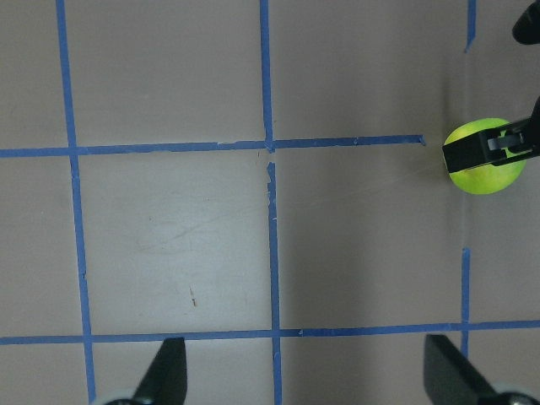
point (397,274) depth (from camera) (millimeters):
488
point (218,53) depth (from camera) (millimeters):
460
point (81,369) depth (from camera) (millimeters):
503
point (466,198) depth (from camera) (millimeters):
478
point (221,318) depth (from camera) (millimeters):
495
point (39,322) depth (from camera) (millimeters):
496
